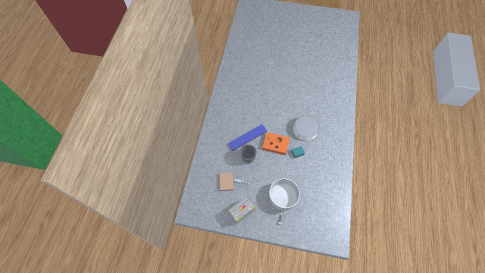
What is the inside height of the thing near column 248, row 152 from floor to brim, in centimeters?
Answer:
Roughly 5 cm.
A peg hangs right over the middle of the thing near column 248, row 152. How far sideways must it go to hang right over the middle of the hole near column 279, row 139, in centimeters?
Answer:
Roughly 12 cm.
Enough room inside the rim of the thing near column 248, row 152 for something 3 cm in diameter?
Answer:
Yes.
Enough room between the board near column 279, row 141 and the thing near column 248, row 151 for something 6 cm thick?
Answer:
No.
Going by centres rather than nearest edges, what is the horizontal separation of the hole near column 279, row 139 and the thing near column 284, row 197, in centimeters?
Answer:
Roughly 19 cm.
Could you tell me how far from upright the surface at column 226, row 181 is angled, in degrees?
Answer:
Roughly 90°.
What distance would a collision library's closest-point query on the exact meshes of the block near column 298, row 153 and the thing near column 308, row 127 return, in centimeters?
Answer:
Roughly 3 cm.
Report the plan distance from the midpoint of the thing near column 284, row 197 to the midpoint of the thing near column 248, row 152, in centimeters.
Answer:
Roughly 17 cm.
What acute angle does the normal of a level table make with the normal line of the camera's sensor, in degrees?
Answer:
Roughly 27°.
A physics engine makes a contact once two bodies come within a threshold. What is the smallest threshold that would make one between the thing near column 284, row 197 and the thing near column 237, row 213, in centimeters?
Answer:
Roughly 5 cm.
